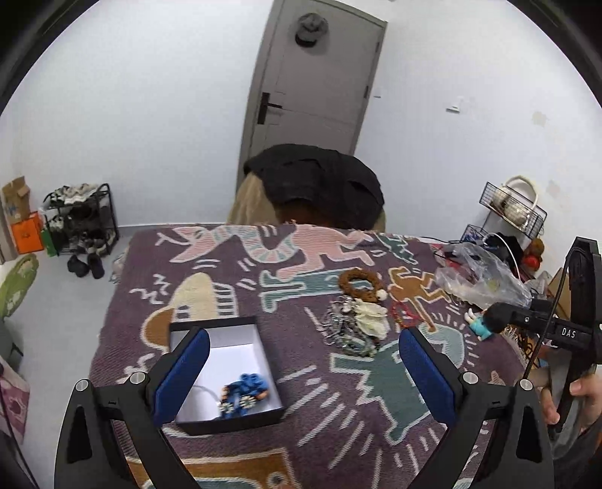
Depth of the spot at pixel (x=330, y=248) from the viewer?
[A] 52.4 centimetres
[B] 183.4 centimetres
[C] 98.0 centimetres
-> [A]
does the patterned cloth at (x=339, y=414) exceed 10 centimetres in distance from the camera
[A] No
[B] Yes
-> [B]
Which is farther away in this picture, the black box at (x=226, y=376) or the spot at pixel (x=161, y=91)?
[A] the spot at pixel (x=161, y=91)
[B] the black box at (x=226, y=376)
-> [A]
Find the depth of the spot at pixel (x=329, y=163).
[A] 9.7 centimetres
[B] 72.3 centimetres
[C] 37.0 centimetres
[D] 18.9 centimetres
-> [B]
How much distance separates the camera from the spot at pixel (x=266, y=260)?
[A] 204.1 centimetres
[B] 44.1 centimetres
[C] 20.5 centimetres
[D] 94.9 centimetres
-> [B]
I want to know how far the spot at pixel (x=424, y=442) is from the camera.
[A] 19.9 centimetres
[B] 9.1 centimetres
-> [A]
